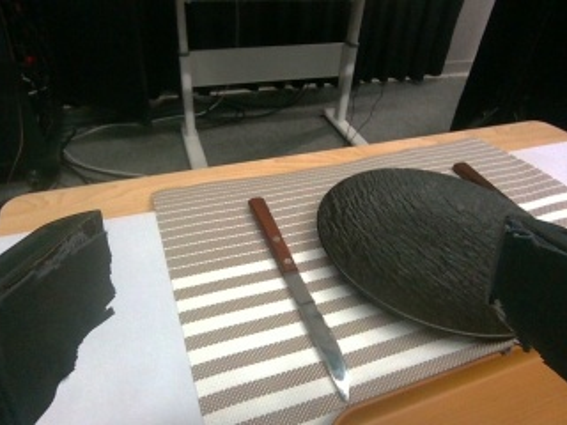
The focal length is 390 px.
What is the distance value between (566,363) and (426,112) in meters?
2.336

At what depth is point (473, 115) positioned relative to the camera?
1515mm

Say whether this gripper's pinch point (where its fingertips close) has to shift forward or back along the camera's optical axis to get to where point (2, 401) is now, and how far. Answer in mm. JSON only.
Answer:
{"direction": "back", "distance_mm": 59}

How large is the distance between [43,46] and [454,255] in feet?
6.136

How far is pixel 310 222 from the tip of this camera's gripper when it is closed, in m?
0.266

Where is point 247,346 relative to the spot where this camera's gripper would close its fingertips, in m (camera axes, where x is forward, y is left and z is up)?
(0.154, 0.029, -0.086)

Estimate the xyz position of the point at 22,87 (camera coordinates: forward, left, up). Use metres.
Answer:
(1.172, 0.833, 0.398)

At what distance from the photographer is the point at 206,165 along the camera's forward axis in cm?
160.6

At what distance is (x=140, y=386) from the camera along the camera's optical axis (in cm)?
23.9

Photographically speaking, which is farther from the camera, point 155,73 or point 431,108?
point 431,108

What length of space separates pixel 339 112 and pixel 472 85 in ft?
2.021

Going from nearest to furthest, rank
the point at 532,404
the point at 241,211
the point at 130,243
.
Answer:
the point at 532,404 → the point at 130,243 → the point at 241,211

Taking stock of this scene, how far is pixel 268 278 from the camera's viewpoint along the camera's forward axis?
0.318 meters

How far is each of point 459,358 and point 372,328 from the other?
6.0 cm

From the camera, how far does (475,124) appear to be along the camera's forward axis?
1516mm

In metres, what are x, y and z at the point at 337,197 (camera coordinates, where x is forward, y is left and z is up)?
(0.377, -0.052, 0.015)

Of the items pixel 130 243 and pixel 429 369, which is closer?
pixel 429 369

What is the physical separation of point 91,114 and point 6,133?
80.8 cm

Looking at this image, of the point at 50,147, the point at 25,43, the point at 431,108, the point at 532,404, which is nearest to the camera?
the point at 532,404

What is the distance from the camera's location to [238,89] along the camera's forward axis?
228.4 centimetres

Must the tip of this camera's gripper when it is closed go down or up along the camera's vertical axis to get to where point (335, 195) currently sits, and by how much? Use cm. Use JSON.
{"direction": "up", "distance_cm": 2.4}

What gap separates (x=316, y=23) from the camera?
1.989 m

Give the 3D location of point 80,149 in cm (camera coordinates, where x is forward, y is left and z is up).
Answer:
(169.1, 92.1, 28.6)

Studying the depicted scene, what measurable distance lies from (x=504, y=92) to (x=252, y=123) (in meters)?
1.114

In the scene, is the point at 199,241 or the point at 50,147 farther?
the point at 50,147

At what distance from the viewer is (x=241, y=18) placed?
185.5 centimetres

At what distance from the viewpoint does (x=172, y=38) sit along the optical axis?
1.913 metres
